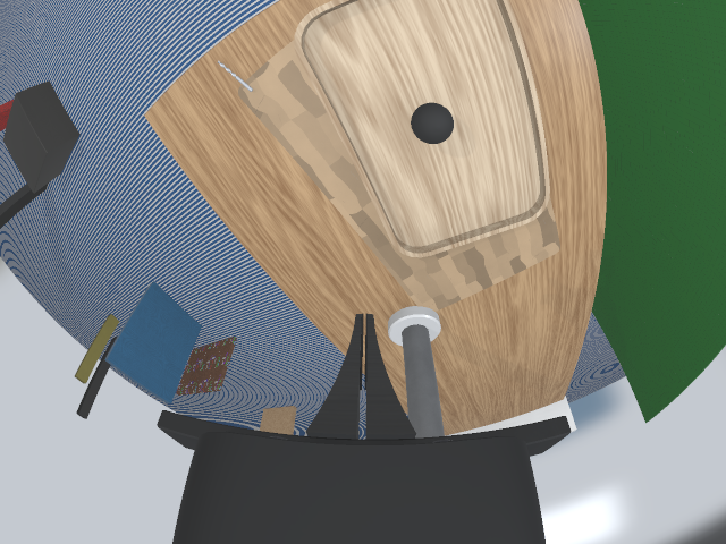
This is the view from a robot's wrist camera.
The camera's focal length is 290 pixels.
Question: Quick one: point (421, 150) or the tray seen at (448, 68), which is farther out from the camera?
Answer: Point (421, 150)

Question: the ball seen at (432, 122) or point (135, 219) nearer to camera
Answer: The ball seen at (432, 122)

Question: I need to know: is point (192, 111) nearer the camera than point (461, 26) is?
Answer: No

